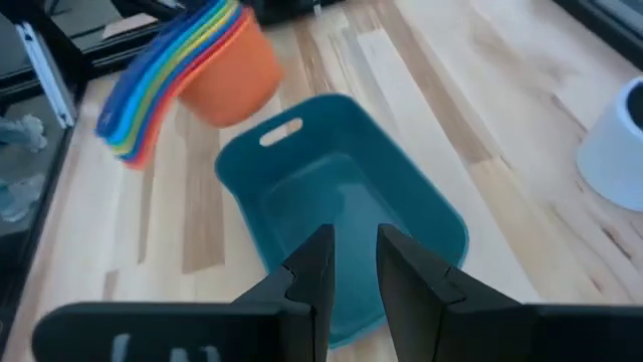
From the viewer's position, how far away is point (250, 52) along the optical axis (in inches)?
9.60

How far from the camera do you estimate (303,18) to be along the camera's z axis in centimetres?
54.7

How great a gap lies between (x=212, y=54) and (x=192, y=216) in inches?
8.25

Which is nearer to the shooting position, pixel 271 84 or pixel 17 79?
pixel 271 84

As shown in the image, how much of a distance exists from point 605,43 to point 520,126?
0.173m

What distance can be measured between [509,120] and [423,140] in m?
0.098

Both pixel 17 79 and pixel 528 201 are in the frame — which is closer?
pixel 528 201

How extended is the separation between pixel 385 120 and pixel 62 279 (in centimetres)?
40.8

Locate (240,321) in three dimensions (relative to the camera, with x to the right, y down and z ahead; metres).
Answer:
(-0.009, 0.014, 0.034)

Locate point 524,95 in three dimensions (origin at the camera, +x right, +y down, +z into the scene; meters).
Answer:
(0.232, -0.103, 0.378)

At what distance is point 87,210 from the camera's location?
40.5 cm

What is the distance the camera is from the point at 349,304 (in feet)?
0.933

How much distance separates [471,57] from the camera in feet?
1.397

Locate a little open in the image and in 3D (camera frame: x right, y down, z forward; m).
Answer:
[357,236], at (0.030, 0.052, 0.317)

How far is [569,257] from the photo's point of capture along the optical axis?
27.6cm

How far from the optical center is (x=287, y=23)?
54.9 cm

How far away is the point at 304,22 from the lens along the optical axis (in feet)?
1.770

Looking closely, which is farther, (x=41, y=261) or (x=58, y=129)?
(x=58, y=129)
